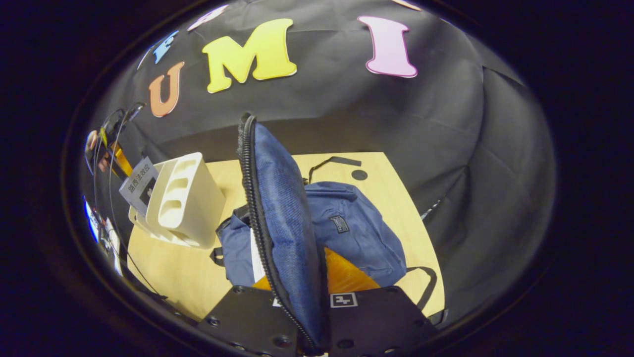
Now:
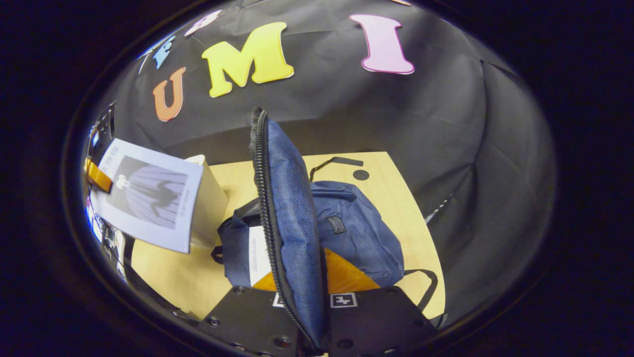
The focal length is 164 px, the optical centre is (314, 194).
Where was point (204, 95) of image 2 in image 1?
[201, 90]
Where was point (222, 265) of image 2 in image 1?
[222, 266]
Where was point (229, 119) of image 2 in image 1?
[227, 116]
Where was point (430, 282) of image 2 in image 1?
[429, 279]
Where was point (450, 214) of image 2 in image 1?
[443, 214]
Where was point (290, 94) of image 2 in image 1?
[290, 93]
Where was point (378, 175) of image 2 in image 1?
[376, 175]
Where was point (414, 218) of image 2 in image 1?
[412, 218]
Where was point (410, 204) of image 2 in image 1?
[408, 204]
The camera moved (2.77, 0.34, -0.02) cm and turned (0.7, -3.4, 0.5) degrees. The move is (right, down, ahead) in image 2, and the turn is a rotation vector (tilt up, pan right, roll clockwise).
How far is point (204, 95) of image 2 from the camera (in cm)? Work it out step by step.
Match in image 1: (201, 90)
Lens distortion: too large to triangulate
Depth ≈ 43.6 cm
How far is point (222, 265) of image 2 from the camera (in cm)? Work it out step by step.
Match in image 1: (222, 266)
Lens distortion: too large to triangulate
Depth ≈ 33.1 cm
